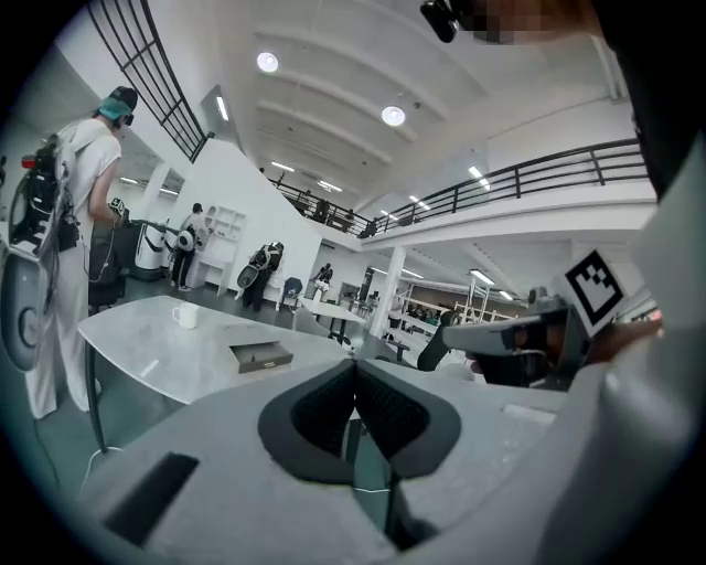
- does the camera sit more than 0.5 m from the box at x=260, y=355
Yes or no?
- yes
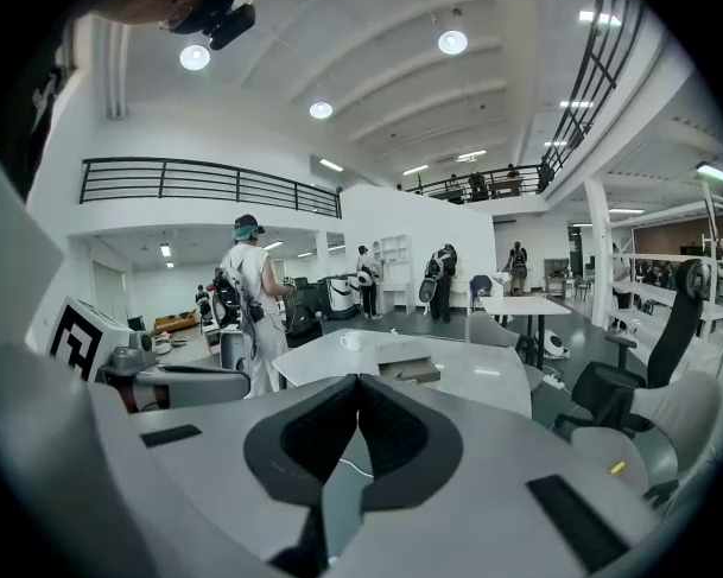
- does the camera sit more than 0.9 m from the box at x=410, y=369
Yes or no?
- no
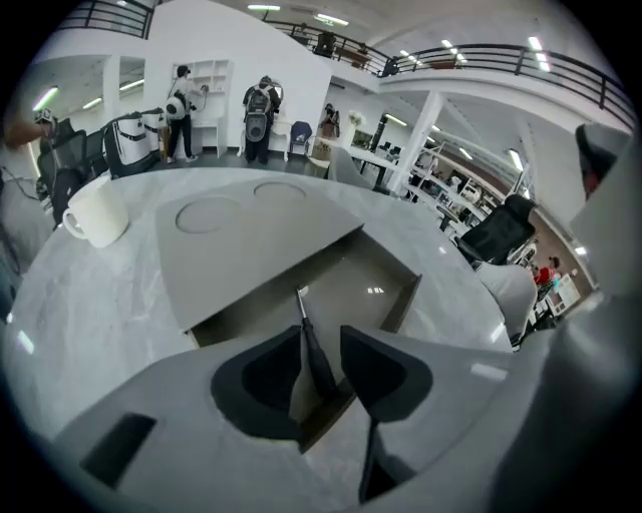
- does the camera sit more than 0.2 m from the black-handled screwdriver at x=313, y=354
Yes or no?
- no
